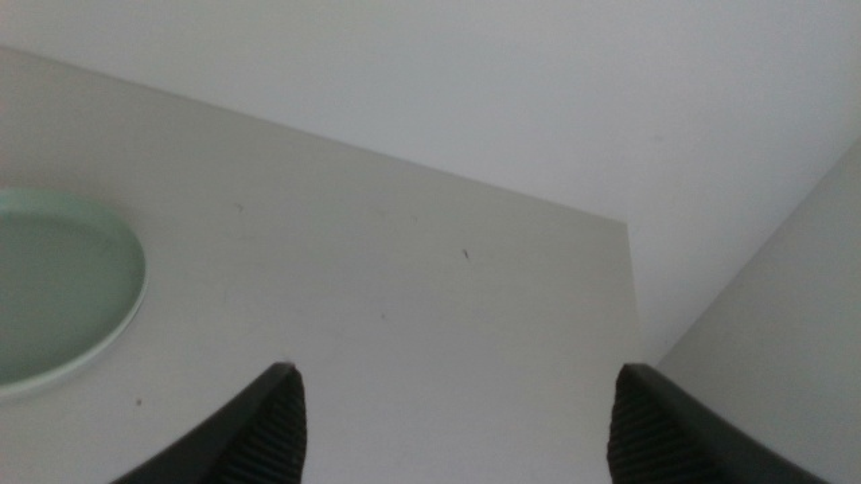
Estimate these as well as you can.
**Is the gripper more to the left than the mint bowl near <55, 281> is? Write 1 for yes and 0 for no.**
0

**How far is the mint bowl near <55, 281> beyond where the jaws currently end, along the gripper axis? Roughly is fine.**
12 inches

